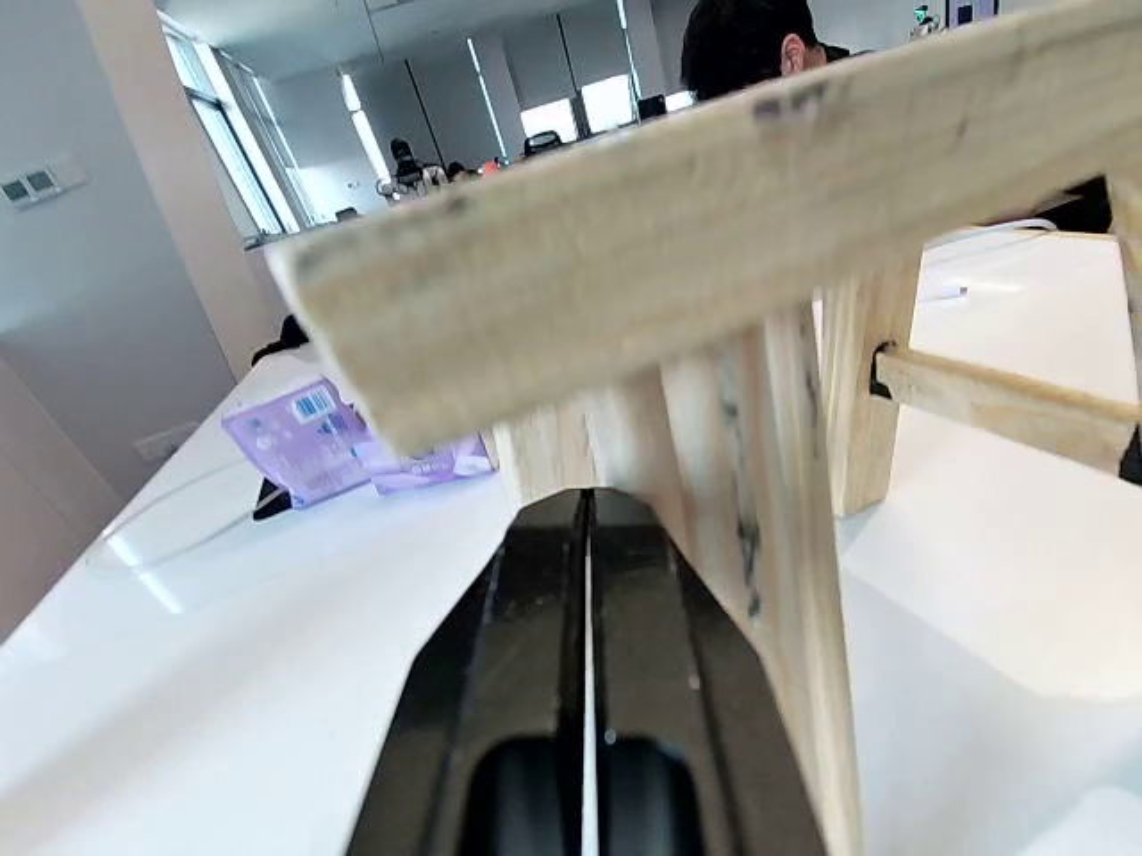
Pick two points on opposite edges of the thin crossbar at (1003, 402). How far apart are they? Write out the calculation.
Physical span ≈ 2.1 cm
Endpoints: (996, 435), (1011, 374)
Apparent span = √((1011 - 996)² + (435 - 374)²) = 63 px
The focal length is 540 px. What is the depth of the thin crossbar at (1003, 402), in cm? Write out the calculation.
Distance from the camera = focal length × physical span / apparent span = 540 × 2.1 / 63 = 18.0 cm
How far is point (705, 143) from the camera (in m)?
0.069
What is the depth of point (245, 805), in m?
0.268
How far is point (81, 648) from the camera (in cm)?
43.1
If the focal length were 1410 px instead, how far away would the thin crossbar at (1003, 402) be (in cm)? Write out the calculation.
Distance from the camera = focal length × physical span / apparent span = 1410 × 2.1 / 63 = 47.0 cm
